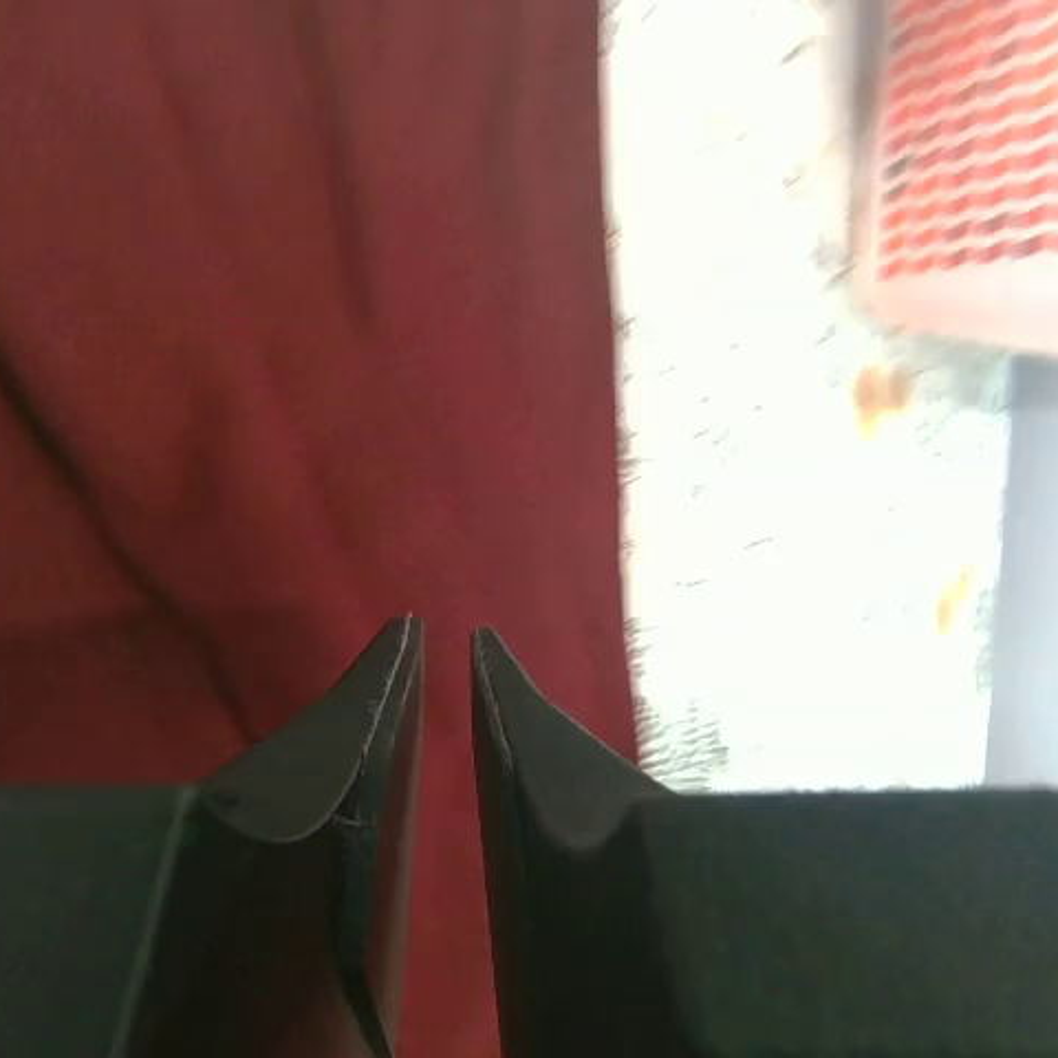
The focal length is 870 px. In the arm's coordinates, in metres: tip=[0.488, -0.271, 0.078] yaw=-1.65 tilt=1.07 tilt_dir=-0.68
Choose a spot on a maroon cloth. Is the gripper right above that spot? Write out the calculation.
Maroon cloth: pixel (188, 320)
Spot straight below the gripper: (246, 604)
Gap right in the image ≈ -0.016 m
Gap up in the image ≈ 0.060 m
Image right, in the arm's axes = (cos(yaw), sin(yaw)) = (cos(-1.65), sin(-1.65)) = (-0.079, -0.997)
Image up, in the arm's axes = (-sin(yaw), cos(yaw)) = (0.997, -0.079)
Move = gap right × image right + gap up × image up = -0.016 × (-0.079, -0.997) + 0.060 × (0.997, -0.079) = (0.061, 0.011) m
Target = tip + move = (0.488, -0.271) + (0.061, 0.011) = (0.549, -0.260) m
Distance to move = √(0.061² + 0.011²) = 0.062 m
Lined up (within 0.02 m)? 0.062 ≥ 0.02, so no
